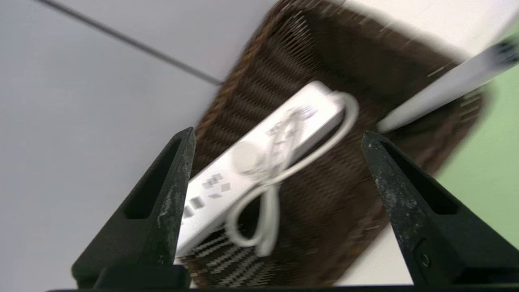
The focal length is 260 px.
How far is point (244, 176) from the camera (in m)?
0.262
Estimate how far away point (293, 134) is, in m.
0.265
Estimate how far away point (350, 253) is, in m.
0.199
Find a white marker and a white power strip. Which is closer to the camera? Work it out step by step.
White marker: at (441, 93), depth ~ 16.8 cm
White power strip: at (251, 157), depth ~ 26.0 cm
Compare the depths: 16.8 < 26.0
Closer to the camera: white marker
